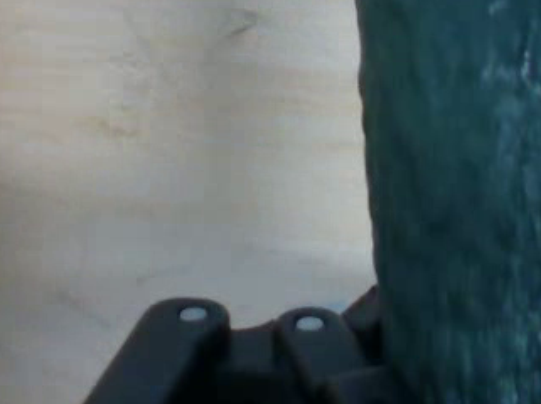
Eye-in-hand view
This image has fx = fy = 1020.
Q: From the camera, how far is the surface at (x=118, y=207) in meters? A rough figure will do. Answer in JSON.
A: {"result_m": 0.29}
Q: Which is the more distant of the surface at (x=230, y=297) and the surface at (x=487, y=300)? Answer in JSON.
A: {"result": "surface at (x=230, y=297)"}
Q: Camera-to-surface at (x=321, y=273) range in meters? A rough figure will do. Answer in JSON.
A: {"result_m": 0.28}
Q: Work out how far the surface at (x=324, y=165) is from the surface at (x=118, y=207). (Unit: meters) A rough figure will do. Answer in JSON.
A: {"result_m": 0.06}
Q: Along the viewing direction, how far away is the surface at (x=243, y=322) in meters? A rough figure will do. Answer in JSON.
A: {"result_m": 0.28}
